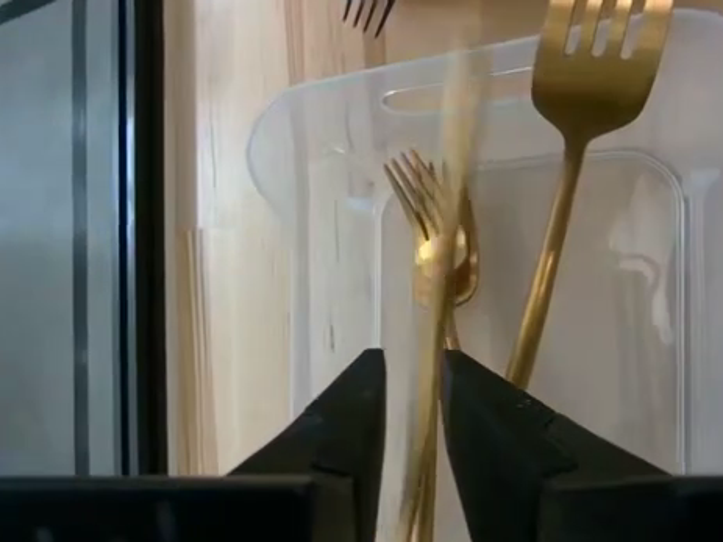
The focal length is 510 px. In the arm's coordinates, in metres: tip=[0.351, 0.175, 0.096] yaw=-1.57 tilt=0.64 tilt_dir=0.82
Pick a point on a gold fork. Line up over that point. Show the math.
Gold fork: pixel (592, 86)
Going straight down, the gripper lands at: (523, 349)
Error right in the image ≈ 0.035 m
Error up in the image ≈ 0.067 m
Image right, in the arm's axes = (cos(yaw), sin(yaw)) = (cos(-1.57), sin(-1.57)) = (0.001, -1.000)
Image up, in the arm's axes = (-sin(yaw), cos(yaw)) = (1.000, 0.001)
Move = error right × image right + error up × image up = 0.035 × (0.001, -1.000) + 0.067 × (1.000, 0.001) = (0.067, -0.035) m
Target = tip + move = (0.351, 0.175) + (0.067, -0.035) = (0.418, 0.140) m
Distance to move = √(0.067² + (-0.035)²) = 0.076 m
Lined up before the move (within 0.02 m)? 0.076 ≥ 0.02, so no
